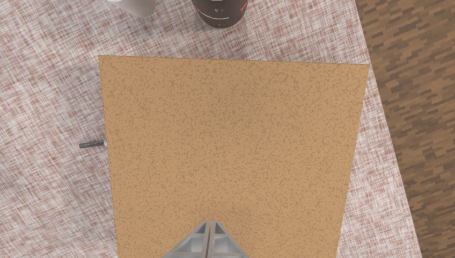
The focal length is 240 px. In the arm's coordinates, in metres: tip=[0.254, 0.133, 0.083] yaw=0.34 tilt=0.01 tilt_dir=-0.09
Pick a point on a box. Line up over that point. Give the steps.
Box: at (230, 151)
Going straight down, the gripper lands at: (217, 165)
Offset right in the picture ≈ 0.011 m
Offset up in the picture ≈ 0.014 m
Picture right, in the arm's axes = (cos(yaw), sin(yaw)) = (cos(0.34), sin(0.34)) = (0.943, 0.333)
Picture up, in the arm's axes = (-sin(yaw), cos(yaw)) = (-0.333, 0.943)
Move = offset right * picture right + offset up * picture up = 0.011 * (0.943, 0.333) + 0.014 * (-0.333, 0.943) = (0.006, 0.017) m
Goal = tip + move = (0.254, 0.133) + (0.006, 0.017) = (0.260, 0.150) m
Length of the move = sqrt(0.006^2 + 0.017^2) = 0.018 m
Lined up already (within 0.02 m)? 0.018 < 0.02, so yes
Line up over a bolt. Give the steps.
Bolt: at (93, 144)
Going straight down, the gripper lands at: (217, 165)
Offset right in the picture ≈ -0.148 m
Offset up in the picture ≈ -0.001 m
Picture right, in the arm's axes = (cos(yaw), sin(yaw)) = (cos(0.34), sin(0.34)) = (0.943, 0.333)
Picture up, in the arm's axes = (-sin(yaw), cos(yaw)) = (-0.333, 0.943)
Move = offset right * picture right + offset up * picture up = -0.148 * (0.943, 0.333) + (-0.001) * (-0.333, 0.943) = (-0.139, -0.050) m
Goal = tip + move = (0.254, 0.133) + (-0.139, -0.050) = (0.115, 0.083) m
Length of the move = sqrt((-0.139)^2 + (-0.050)^2) = 0.148 m
Lined up already (within 0.02 m)? 0.148 >= 0.02, so no
